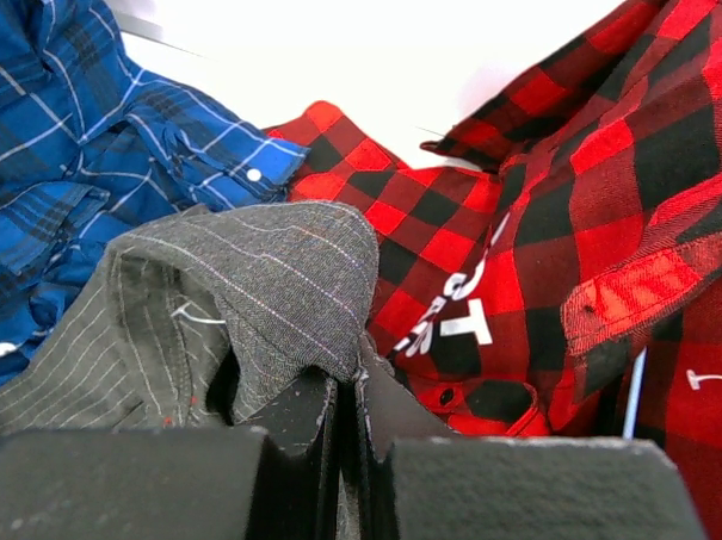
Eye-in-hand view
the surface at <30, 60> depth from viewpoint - 0.362 m.
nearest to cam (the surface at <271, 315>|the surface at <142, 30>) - The surface at <271, 315>.
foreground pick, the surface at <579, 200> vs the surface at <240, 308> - The surface at <240, 308>.
